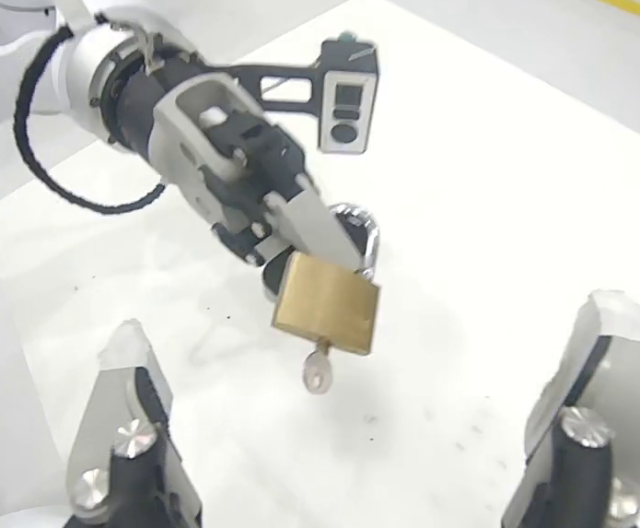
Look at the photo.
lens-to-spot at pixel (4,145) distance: 219.7 centimeters.
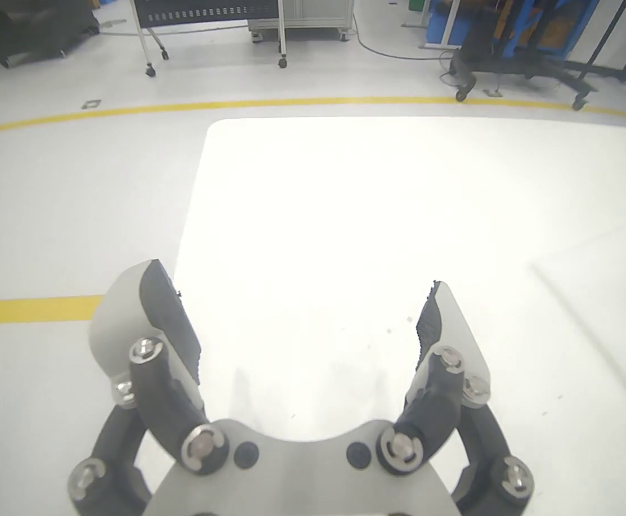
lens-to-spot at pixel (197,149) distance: 169.4 centimeters.
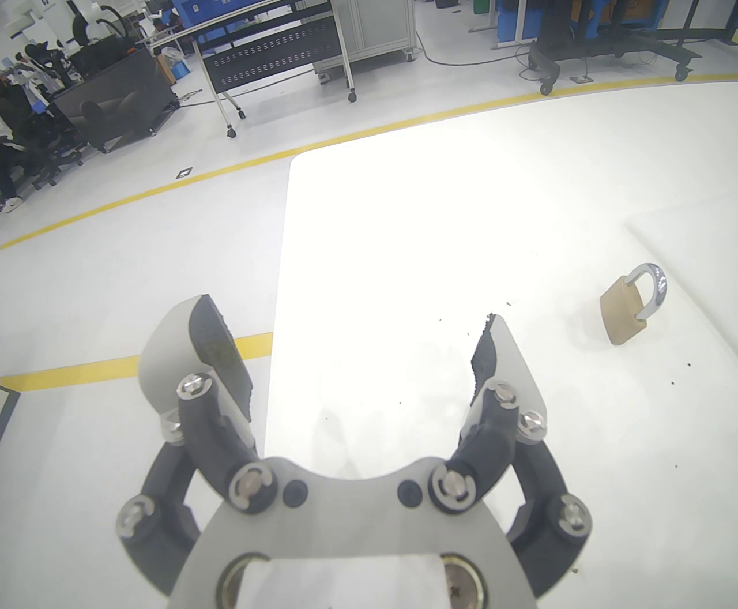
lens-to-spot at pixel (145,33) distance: 309.5 centimeters.
